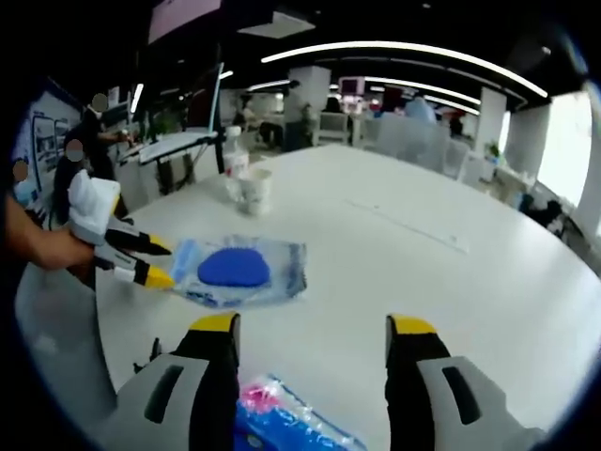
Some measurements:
Question: Is point 303,266 nearer than 60 cm to the camera or not?
[a] Yes
[b] No
Answer: [a] Yes

Question: Find the depth of point 203,175.
[a] 174.6 cm
[b] 85.3 cm
Answer: [a] 174.6 cm

Question: quick check: point 273,327 or point 335,250 closer to cam?
[a] point 335,250
[b] point 273,327
Answer: [b] point 273,327

Question: Which is nearer in depth, point 163,113 or point 149,187?
[a] point 163,113
[b] point 149,187
Answer: [b] point 149,187

Question: Range to point 223,289?
[a] 50.1 cm
[b] 24.1 cm
Answer: [b] 24.1 cm

